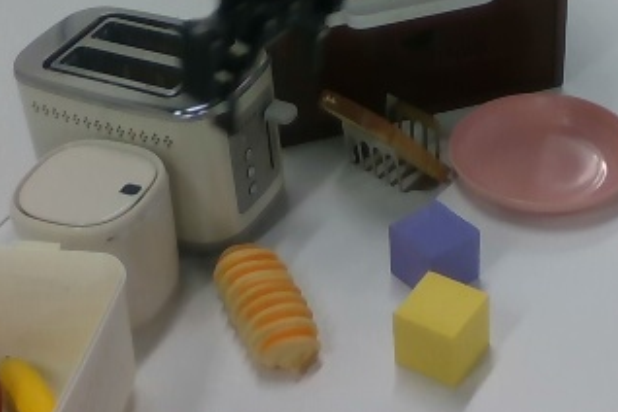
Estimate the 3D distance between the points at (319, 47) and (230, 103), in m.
0.094
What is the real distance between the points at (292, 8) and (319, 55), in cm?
8.0
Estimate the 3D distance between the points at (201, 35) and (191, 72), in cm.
3.8
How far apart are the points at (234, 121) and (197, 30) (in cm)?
8.9
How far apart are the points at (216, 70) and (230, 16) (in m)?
0.037
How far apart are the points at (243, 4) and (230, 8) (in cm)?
1.1
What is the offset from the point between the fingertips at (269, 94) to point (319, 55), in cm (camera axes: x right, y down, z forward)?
3.8, -2.9, 1.0
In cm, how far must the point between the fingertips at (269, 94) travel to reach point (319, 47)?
5.1
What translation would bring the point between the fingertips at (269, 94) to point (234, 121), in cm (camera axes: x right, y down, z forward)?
-2.3, 1.8, -4.3
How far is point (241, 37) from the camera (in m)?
0.798
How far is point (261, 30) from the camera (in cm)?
80.0
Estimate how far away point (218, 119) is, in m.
0.832
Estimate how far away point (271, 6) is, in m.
0.805
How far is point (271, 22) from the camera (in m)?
0.798
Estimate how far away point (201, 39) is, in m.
0.773
